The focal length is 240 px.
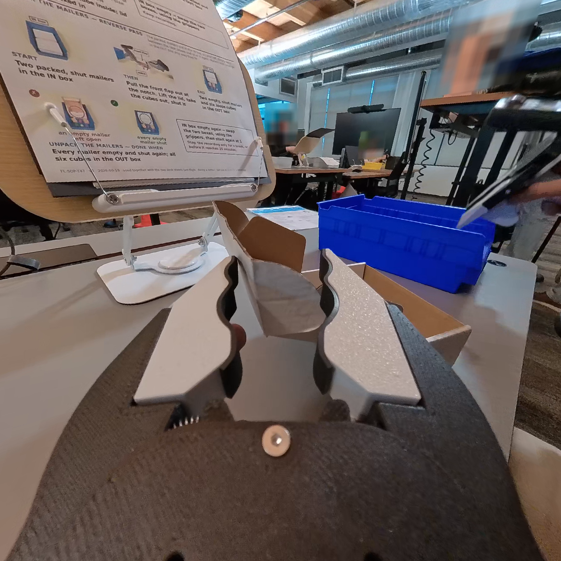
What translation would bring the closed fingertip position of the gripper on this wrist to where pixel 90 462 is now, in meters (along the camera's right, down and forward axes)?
(-0.040, 0.053, -0.103)

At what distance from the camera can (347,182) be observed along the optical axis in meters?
3.362

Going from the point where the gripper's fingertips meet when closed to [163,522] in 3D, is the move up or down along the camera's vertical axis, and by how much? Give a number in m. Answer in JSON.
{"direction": "down", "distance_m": 0.055}

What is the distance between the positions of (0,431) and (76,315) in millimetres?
148

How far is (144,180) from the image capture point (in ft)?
0.889

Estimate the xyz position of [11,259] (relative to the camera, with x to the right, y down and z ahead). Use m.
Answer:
(-0.405, -0.031, 0.355)

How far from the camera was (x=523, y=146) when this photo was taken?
2.476 meters

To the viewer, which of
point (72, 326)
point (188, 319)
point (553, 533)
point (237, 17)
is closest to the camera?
point (188, 319)

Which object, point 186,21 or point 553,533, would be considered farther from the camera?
point 186,21

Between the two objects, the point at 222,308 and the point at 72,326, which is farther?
the point at 72,326

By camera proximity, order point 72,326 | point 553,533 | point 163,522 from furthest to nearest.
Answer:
point 72,326 → point 553,533 → point 163,522

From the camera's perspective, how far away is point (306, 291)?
13.3cm

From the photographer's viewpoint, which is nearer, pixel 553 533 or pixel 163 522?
pixel 163 522

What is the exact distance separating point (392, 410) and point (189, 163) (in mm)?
342

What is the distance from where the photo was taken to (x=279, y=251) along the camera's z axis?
276mm

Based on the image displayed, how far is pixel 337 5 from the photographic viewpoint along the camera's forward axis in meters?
4.569

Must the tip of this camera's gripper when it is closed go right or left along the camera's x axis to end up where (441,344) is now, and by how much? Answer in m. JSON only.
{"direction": "right", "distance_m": 0.139}

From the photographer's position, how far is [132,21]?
27.6 centimetres

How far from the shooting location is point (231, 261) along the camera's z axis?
125 mm

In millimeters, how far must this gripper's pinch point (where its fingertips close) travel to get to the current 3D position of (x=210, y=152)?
259

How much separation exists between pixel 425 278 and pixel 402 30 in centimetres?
597.1

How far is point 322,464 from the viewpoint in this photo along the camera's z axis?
47 mm

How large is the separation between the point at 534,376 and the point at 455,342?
58.95 inches

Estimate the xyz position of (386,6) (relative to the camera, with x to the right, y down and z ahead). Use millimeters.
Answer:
(1623, -4181, 3596)

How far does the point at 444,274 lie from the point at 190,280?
40.5 centimetres

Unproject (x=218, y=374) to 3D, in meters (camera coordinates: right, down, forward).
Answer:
(-0.018, 0.027, 0.068)

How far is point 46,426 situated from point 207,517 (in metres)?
0.226
